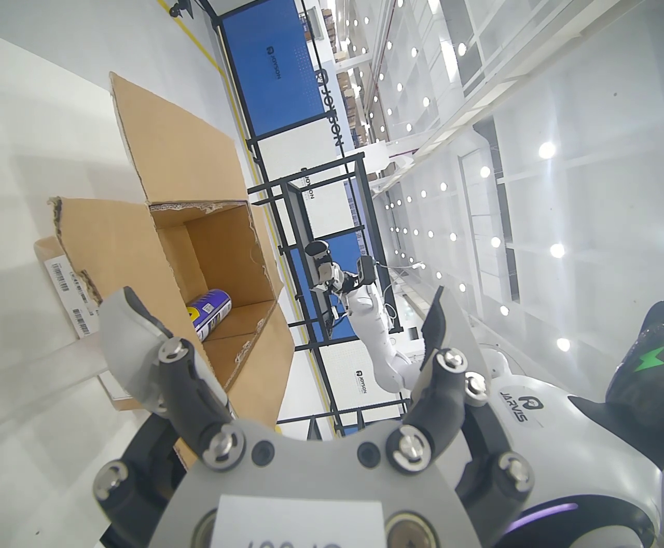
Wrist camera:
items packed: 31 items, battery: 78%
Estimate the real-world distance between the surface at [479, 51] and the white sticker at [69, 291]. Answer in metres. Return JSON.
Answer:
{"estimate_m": 5.57}
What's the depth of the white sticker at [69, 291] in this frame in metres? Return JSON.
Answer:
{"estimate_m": 0.26}
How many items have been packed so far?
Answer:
31 items have been packed so far.
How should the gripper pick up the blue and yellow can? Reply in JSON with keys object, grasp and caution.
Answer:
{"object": "blue and yellow can", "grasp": "close the fingers around the sides of the cylinder", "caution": "use moderate force so it doesn't dent, and keep clear of the walls around it"}
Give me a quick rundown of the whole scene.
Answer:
A two-finger gripper is in the foreground next to an open cardboard box with a blue and yellow can inside, and the view is tipped on its side. A white robot marked JARVIS is at the right, with another robot arm further back. Behind them are blue and white panels on a dark frame and a large bright hall with many ceiling lights.
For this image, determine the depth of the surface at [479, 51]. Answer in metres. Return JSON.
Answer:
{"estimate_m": 3.54}
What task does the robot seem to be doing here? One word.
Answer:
Packing
